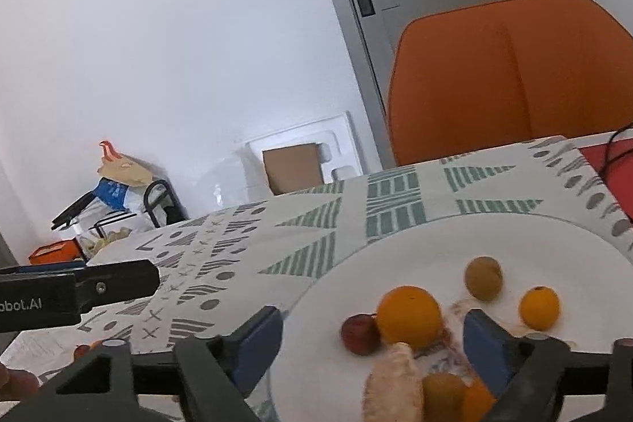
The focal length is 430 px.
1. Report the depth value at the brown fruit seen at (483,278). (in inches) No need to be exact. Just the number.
10
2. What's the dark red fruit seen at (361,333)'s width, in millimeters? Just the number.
23
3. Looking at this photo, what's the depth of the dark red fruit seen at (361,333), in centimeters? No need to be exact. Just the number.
24
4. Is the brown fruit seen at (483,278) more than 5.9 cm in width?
no
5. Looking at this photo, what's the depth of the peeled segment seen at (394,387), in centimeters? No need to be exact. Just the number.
18
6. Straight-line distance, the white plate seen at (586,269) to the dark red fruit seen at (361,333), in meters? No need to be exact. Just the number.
0.14
